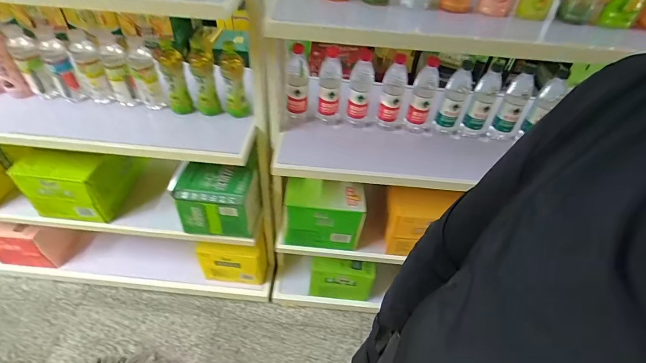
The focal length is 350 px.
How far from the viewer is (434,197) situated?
3.385 ft

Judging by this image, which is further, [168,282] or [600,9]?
[168,282]

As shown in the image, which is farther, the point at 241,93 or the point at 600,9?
the point at 241,93

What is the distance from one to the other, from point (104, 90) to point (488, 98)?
1136 millimetres

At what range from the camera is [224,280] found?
146.7 centimetres

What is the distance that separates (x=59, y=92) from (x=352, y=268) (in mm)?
1139

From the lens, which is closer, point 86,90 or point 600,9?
point 600,9

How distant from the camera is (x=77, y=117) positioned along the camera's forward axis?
3.624 feet

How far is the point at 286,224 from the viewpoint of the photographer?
1119mm

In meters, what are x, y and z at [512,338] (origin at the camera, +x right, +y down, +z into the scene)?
(0.104, 0.086, 0.191)

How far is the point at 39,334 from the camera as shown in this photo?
4.457 feet

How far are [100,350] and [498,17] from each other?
1694mm

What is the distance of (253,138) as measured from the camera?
1031 millimetres

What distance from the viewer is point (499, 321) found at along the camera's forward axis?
20.2 centimetres

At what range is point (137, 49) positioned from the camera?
0.939 metres

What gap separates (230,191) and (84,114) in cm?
52.4

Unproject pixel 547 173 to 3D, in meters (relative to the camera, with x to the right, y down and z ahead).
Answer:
(0.138, -0.005, 0.214)

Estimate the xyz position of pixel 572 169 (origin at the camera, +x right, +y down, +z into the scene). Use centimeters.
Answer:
(14.3, -0.7, 20.0)

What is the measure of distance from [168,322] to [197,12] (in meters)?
1.227

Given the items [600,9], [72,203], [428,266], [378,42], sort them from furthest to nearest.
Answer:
1. [72,203]
2. [600,9]
3. [378,42]
4. [428,266]

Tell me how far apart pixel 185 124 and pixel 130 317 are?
877 mm

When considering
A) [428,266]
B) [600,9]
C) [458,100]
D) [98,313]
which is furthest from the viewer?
[98,313]

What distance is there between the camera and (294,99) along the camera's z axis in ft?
3.333
